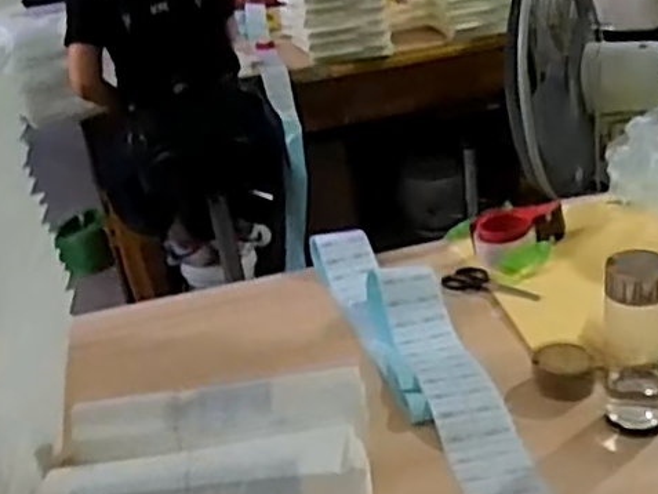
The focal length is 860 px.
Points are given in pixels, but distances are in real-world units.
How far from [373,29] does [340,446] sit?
1968mm

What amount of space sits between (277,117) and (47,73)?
2.082 ft

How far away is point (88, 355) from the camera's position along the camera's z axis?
1.122 m

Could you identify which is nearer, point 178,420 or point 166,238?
point 178,420

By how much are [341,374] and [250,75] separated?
1759 millimetres

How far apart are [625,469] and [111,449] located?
50.6 cm

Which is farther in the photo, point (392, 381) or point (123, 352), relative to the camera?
point (123, 352)

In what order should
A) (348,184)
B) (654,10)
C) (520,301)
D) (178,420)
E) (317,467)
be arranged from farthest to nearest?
(348,184)
(654,10)
(520,301)
(178,420)
(317,467)

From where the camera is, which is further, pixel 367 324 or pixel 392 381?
pixel 367 324

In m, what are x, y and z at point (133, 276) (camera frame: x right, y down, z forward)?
(-0.620, 0.094, 2.791)

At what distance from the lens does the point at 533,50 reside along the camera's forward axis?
4.918ft

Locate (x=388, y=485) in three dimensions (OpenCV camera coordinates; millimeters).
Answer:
(60, 239, 866)

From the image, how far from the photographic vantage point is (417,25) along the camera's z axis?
2.810m

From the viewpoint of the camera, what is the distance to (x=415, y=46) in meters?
2.741

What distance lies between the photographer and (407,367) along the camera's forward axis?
3.341 ft

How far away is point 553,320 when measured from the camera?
1090 millimetres

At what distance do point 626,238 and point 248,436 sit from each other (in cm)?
63.0

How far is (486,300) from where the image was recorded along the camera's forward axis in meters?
1.167

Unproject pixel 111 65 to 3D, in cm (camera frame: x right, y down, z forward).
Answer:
(-53.0, -44.2, 214.7)

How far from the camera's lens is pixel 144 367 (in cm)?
113.4

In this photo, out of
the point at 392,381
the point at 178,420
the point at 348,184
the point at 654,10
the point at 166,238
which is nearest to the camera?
the point at 178,420

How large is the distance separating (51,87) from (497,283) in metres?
1.689

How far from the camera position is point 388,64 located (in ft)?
8.667
